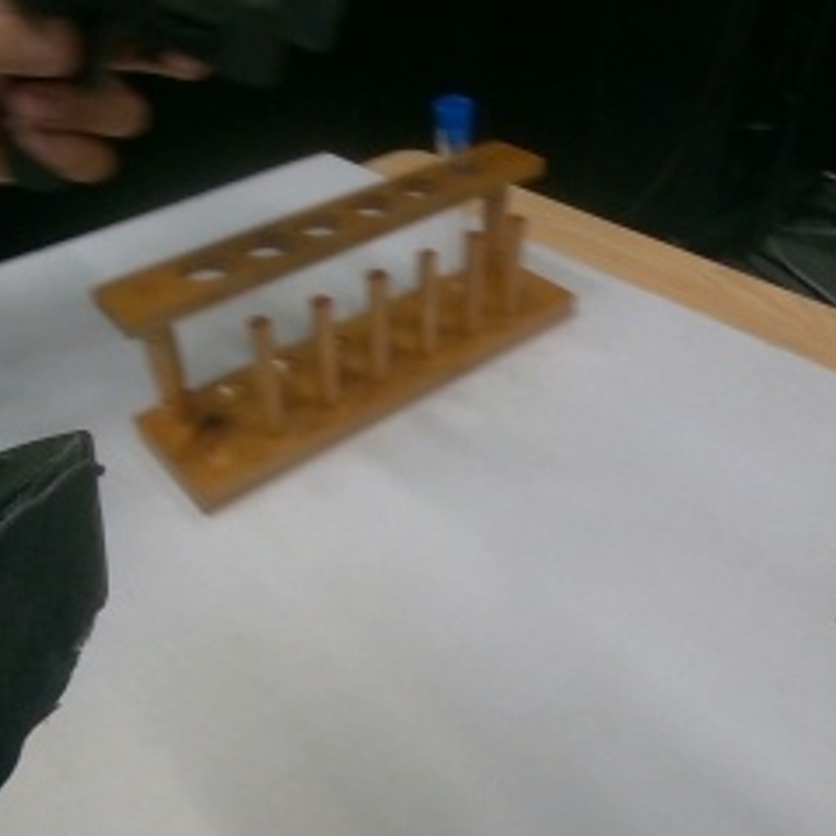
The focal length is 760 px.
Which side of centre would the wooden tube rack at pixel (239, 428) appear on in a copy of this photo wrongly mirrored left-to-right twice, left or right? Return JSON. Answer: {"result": "left"}
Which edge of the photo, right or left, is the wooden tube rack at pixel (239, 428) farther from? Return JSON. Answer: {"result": "right"}
